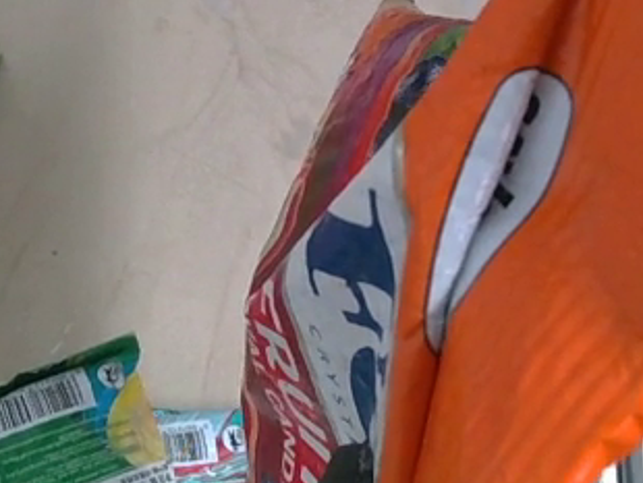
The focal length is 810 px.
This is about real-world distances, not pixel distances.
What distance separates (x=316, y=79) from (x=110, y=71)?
10.1 centimetres

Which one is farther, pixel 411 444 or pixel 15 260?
pixel 15 260

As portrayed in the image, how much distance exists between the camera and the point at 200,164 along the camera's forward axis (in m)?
0.390

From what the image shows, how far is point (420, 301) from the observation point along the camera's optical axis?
2.65 inches

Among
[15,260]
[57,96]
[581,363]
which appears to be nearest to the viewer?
[581,363]

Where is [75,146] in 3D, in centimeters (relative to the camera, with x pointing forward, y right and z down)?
(38.6, -11.4, -4.5)

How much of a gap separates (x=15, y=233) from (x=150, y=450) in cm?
12.9

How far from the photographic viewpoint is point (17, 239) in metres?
0.366

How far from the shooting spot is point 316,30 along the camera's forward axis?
42.6 centimetres

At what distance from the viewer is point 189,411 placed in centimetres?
33.4

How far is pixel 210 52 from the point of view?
414 millimetres

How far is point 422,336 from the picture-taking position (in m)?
0.067

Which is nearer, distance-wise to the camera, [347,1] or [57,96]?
[57,96]

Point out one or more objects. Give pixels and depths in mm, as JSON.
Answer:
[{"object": "orange-red packet", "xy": [604, 187], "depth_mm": 55}]

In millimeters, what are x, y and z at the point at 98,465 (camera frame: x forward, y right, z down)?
(283, -75, 75)

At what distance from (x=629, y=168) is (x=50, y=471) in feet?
0.856

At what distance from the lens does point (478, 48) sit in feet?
0.212

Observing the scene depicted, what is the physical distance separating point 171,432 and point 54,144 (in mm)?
151
